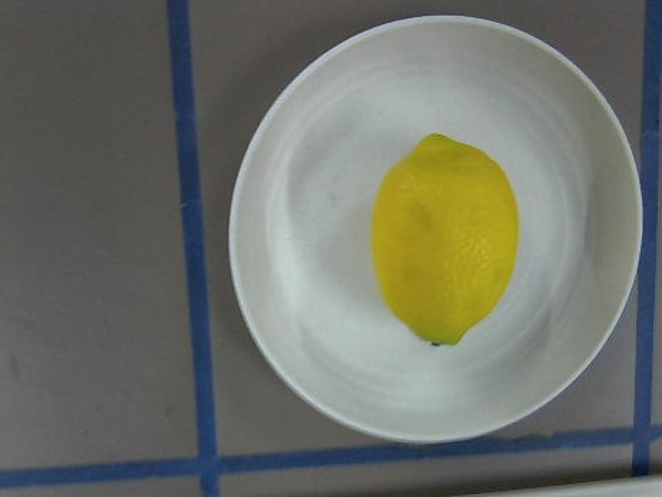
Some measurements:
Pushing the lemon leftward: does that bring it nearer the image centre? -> yes
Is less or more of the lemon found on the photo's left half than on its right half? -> less
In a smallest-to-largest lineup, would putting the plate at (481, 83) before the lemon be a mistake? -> yes
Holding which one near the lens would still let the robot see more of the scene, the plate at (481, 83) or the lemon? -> the lemon
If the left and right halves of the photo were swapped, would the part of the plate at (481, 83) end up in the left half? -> yes
